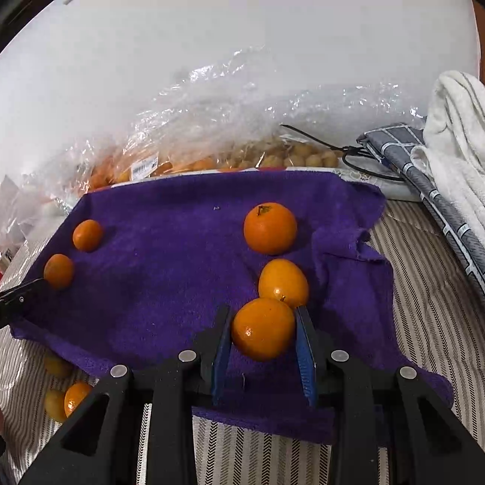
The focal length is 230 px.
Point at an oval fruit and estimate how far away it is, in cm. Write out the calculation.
Location: (283, 284)
Edge pixels: (260, 274), (309, 291)
Size in the image = sqrt((309 - 260)^2 + (291 - 274)^2) = 52 px
True size: about 3.3 cm
Depth = focal length * true size / size in the image = 230 * 3.3 / 52 = 14.6 cm
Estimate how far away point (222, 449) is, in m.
0.094
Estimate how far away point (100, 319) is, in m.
0.153
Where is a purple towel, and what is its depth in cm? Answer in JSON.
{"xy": [169, 239], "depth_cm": 21.2}
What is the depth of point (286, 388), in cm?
11.4
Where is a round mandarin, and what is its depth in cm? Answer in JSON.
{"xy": [263, 328], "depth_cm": 10.0}
